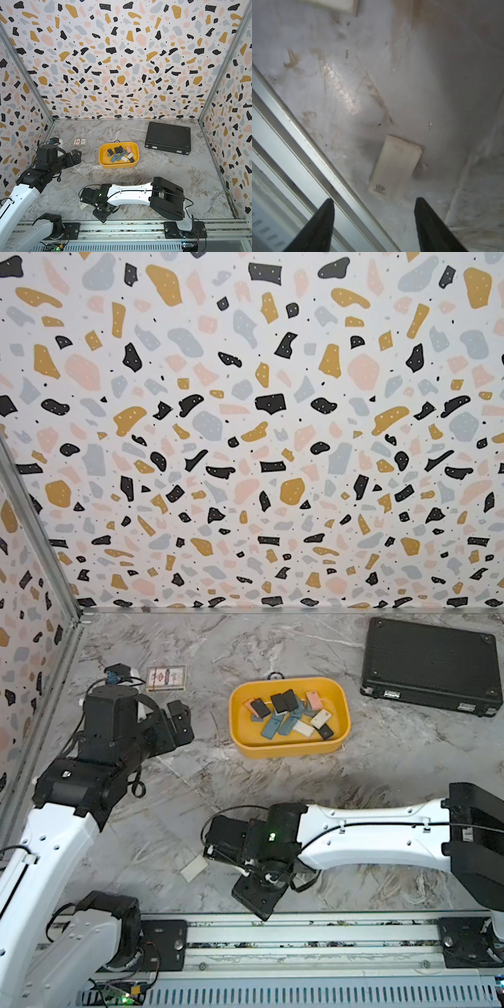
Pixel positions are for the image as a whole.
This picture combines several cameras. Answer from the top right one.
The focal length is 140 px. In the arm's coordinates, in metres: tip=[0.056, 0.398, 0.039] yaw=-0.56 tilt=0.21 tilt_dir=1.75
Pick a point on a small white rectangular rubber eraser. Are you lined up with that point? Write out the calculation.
Small white rectangular rubber eraser: at (395, 168)
Where the gripper would land: (378, 192)
Error right in the image ~ 0.012 m
Error up in the image ~ 0.020 m
Image right, in the arm's axes = (cos(yaw), sin(yaw)) = (cos(-0.56), sin(-0.56)) = (0.847, -0.531)
Image up, in the arm's axes = (-sin(yaw), cos(yaw)) = (0.531, 0.847)
Move = error right * image right + error up * image up = 0.012 * (0.847, -0.531) + 0.020 * (0.531, 0.847) = (0.021, 0.011) m
New position = tip + move = (0.056, 0.398) + (0.021, 0.011) = (0.077, 0.409) m
Distance to move = sqrt(0.021**2 + 0.011**2) = 0.024 m
Lined up (within 0.02 m)? 0.024 >= 0.02, so no
